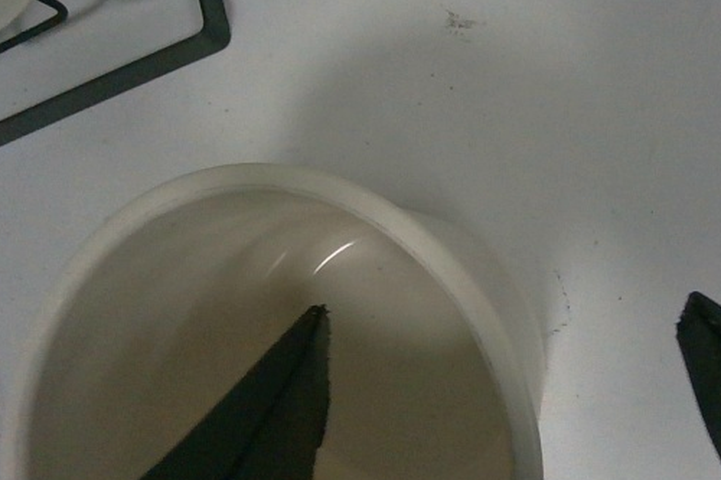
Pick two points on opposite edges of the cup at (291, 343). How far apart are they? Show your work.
True size ≈ 12.3 cm
Edge pixels: (31, 343), (542, 343)
Size in the image = 542 − 31 = 511 px
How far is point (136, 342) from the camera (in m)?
0.121
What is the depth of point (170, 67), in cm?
20.2
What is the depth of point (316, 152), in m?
0.188
